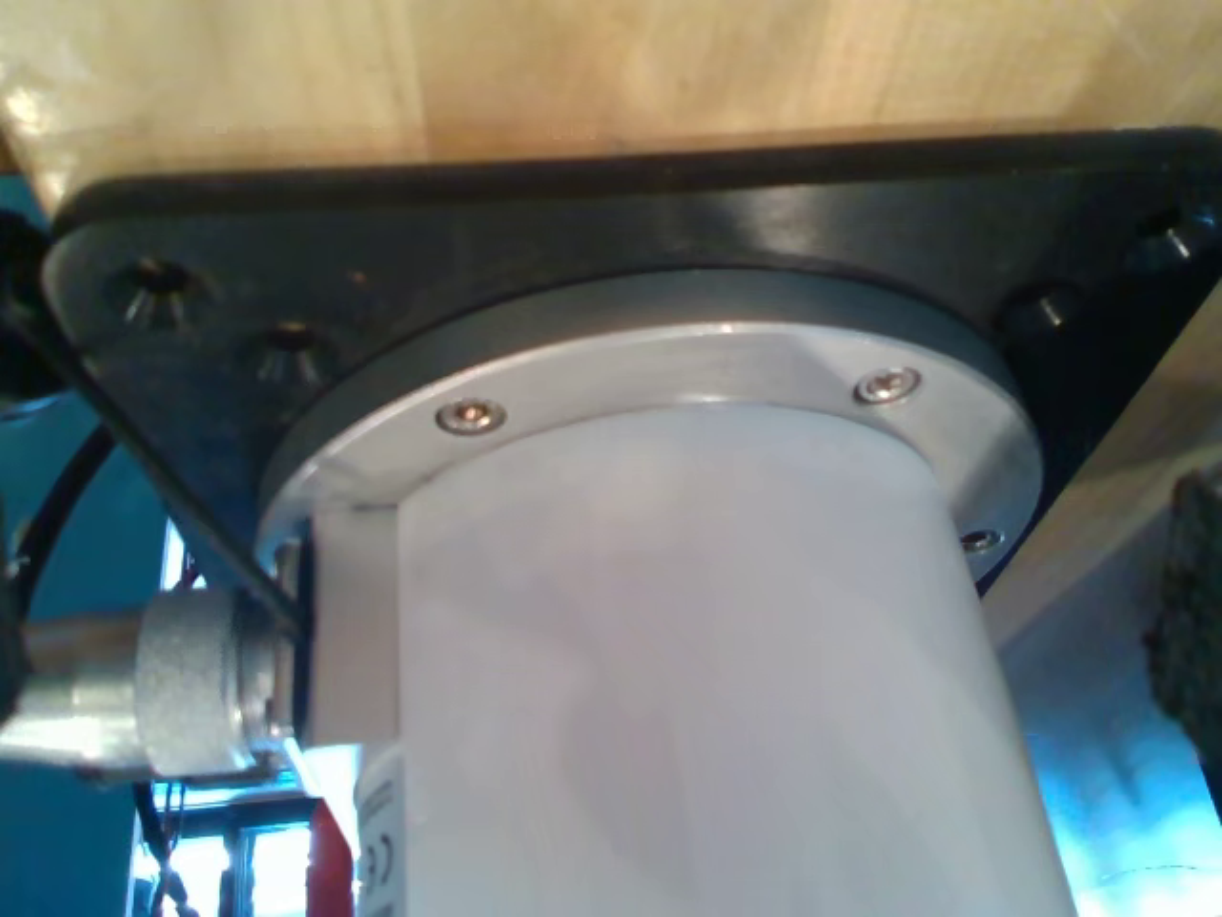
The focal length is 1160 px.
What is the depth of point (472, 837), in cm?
14.0
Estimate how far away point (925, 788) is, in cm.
14.1
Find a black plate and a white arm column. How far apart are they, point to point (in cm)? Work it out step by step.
Black plate: at (575, 213), depth: about 13.0 cm
White arm column: at (688, 669), depth: about 14.5 cm
Gap across the image: about 5.5 cm
Depth gap = 14.5 - 13.0 = 1.5 cm
Distance = sqrt(gap across the image^2 + depth gap^2) = sqrt(5.5^2 + 1.5^2) = 5.7 cm
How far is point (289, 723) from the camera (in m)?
0.159
